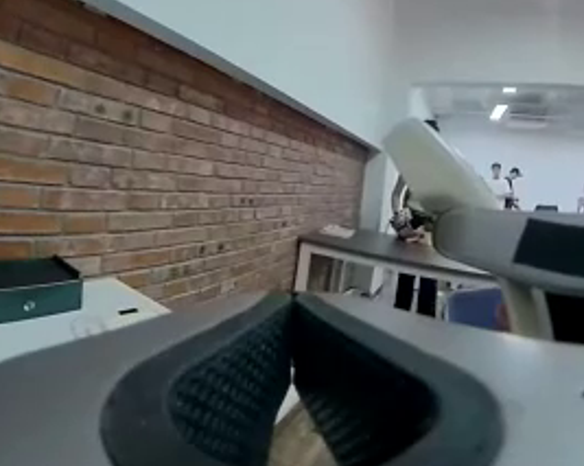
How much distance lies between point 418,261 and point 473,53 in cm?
227.2

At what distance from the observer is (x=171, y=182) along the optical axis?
3.352 ft

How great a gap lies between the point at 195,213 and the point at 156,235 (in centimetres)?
18.1

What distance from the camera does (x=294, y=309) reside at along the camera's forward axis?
0.113 m

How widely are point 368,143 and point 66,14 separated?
2305 millimetres

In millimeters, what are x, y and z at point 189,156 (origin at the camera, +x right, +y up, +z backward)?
(-348, 246, -1061)

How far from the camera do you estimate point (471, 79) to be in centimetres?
263.3

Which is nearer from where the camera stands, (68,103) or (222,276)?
(68,103)

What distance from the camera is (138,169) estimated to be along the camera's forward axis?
89.7 cm

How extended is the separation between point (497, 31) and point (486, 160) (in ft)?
7.927

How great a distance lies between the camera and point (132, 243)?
942mm

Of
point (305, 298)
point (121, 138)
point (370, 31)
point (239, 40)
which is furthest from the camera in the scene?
point (370, 31)

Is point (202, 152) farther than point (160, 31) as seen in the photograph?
Yes

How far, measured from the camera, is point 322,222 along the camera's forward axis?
7.509ft

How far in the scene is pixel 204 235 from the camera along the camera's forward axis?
1224 mm

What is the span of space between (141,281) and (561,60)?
3.650m

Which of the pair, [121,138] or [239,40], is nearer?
[121,138]

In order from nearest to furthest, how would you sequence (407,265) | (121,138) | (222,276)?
(121,138) → (222,276) → (407,265)

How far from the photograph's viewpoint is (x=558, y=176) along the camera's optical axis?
411.4cm

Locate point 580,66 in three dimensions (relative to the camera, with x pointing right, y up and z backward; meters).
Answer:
(2.744, 1.344, -2.214)

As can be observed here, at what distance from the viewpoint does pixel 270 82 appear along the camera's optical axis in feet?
3.741

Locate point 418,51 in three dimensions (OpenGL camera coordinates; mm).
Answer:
(1281, 1723, -2765)

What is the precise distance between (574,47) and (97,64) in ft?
12.277
